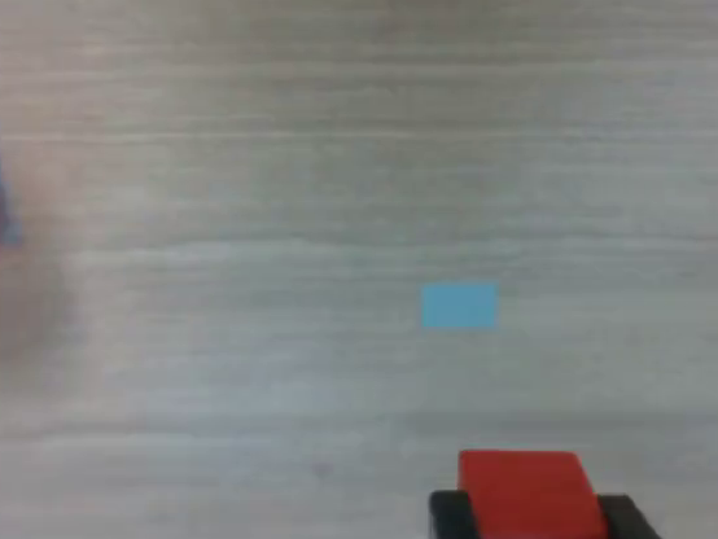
- Estimate the distance from the camera to point (235, 290). No need to be exact.
- Approximately 29 centimeters.
- distance camera point (657, 411)
No need to be exact.
- Approximately 31 centimeters.
- Ranking point (241, 429) and point (403, 140) by distance from the camera, which comes out farther?
- Point (241, 429).
- In this picture, how far from the camera is point (572, 182)? No need to be exact.
- Approximately 26 centimeters.
